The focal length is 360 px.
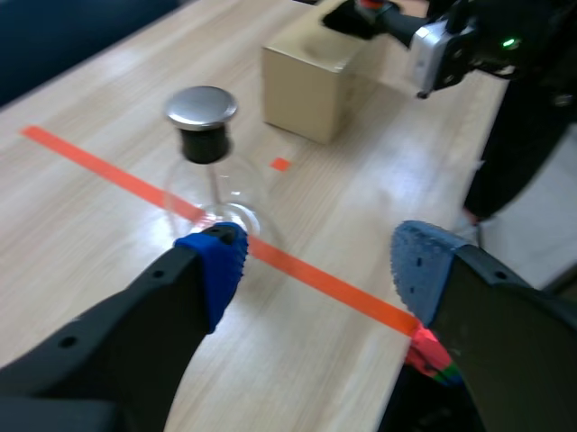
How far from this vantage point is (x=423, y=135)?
1.521ft

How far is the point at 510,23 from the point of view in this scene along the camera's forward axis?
0.897 ft

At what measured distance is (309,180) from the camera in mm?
414

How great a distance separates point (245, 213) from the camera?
370mm

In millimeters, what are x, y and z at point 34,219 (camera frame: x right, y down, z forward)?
(-275, -5, 376)

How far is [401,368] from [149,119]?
0.43 metres

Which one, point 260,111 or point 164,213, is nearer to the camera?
point 164,213

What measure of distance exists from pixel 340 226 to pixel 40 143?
39.3cm

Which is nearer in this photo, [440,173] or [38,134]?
[440,173]

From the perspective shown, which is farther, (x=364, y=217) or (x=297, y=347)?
(x=364, y=217)

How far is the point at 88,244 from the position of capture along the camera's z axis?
0.36 m

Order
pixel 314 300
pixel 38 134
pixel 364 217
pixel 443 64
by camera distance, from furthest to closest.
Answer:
pixel 38 134 > pixel 364 217 > pixel 314 300 > pixel 443 64

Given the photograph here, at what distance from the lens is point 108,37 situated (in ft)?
1.98

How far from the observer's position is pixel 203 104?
0.25 meters

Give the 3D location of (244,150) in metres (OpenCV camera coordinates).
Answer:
(-0.058, -0.091, 0.443)

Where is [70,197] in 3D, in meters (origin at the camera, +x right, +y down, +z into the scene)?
(-0.247, -0.029, 0.394)

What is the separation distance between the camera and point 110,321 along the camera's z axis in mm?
72

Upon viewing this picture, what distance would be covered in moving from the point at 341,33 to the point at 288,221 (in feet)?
0.76

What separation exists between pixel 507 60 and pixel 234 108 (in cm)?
22.9

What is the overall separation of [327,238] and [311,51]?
20.6cm

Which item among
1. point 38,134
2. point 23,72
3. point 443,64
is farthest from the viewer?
point 23,72

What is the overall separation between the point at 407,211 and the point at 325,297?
0.458 feet

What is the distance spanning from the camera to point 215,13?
0.66 m
